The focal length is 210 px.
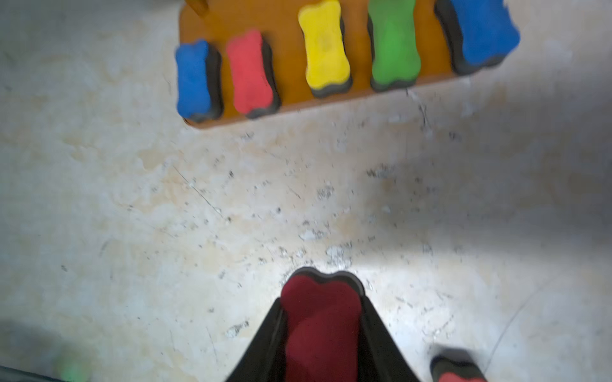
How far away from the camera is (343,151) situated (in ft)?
0.654

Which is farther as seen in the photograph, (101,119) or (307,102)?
(101,119)

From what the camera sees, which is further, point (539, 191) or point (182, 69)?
point (182, 69)

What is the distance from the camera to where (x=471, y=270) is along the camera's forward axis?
0.565 ft

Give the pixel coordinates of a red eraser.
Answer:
(321,324)

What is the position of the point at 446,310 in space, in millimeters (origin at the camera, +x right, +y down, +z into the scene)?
(106, 95, 174)

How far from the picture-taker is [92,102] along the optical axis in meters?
0.268

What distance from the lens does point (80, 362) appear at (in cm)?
24.7

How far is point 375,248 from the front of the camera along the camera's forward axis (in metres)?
0.188

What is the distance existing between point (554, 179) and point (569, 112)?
0.167 feet

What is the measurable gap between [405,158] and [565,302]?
152 millimetres

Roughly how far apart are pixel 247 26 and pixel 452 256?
10.99 inches

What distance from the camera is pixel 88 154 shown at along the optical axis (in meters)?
0.265

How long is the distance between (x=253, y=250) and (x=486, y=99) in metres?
0.241

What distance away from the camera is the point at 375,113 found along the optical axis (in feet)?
0.642

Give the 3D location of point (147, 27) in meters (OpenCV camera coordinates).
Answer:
(-0.200, -0.176, 0.255)

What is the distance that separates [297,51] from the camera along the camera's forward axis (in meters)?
0.207

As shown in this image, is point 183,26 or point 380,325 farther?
point 183,26
